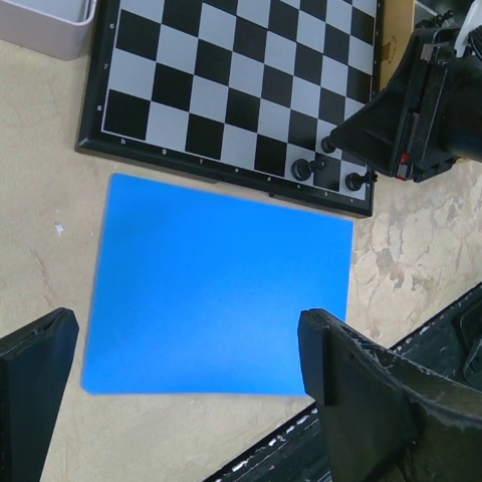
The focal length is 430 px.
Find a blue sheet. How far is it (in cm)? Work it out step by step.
Pixel: (216, 266)
Edge pixels: (206, 392), (234, 199)
Size in pixels = sqrt((234 - 206)**2 + (392 - 199)**2) = 195 px
Actual size ~ 15.7 cm
Depth = focal length * actual size / size in pixels = 430 * 15.7 / 195 = 34.6 cm
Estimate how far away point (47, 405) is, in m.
0.12
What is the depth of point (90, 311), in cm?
30.8
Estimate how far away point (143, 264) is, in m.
0.33
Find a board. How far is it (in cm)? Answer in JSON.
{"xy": [228, 79], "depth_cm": 35.3}
